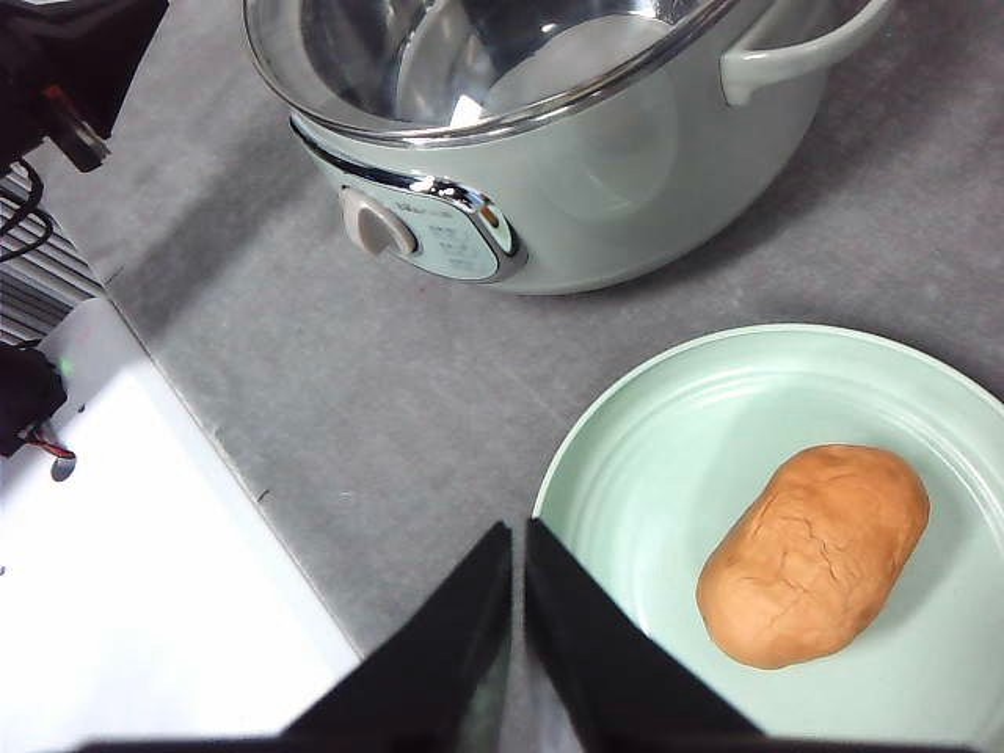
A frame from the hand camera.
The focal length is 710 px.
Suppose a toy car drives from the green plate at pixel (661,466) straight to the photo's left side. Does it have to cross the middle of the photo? yes
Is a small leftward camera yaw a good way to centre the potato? no
